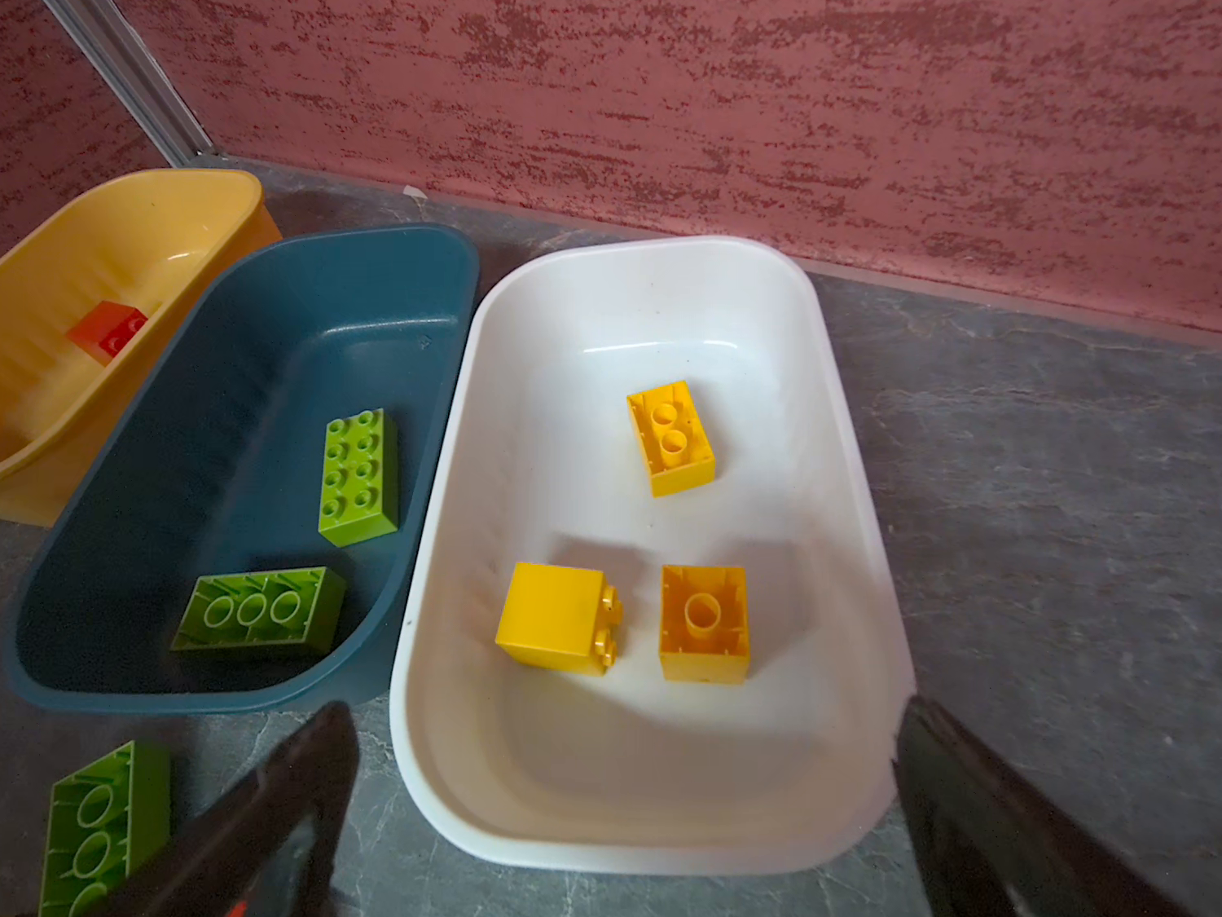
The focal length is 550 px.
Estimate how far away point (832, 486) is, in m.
0.217
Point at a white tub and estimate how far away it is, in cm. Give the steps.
Location: (624, 770)
Opposite edges: (652, 241), (652, 872)
Size in pixels = 872 - 241 = 631 px
Real size ≈ 24.3 cm
Distance = focal length · real size / size in pixels = 550 · 24.3 / 631 = 21.2 cm
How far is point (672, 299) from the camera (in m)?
0.305
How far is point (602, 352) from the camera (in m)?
0.325
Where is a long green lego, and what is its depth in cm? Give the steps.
Location: (358, 509)
Opposite edges: (358, 414), (358, 541)
Size in pixels = 541 - 414 = 127 px
Real size ≈ 6.4 cm
Distance = focal length · real size / size in pixels = 550 · 6.4 / 127 = 27.7 cm
